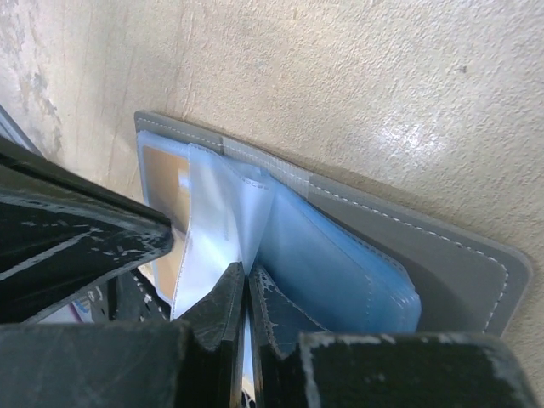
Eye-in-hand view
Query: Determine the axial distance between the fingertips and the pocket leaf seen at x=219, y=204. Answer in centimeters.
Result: 1.7 centimeters
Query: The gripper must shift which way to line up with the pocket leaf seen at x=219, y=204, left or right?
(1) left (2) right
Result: (1) left
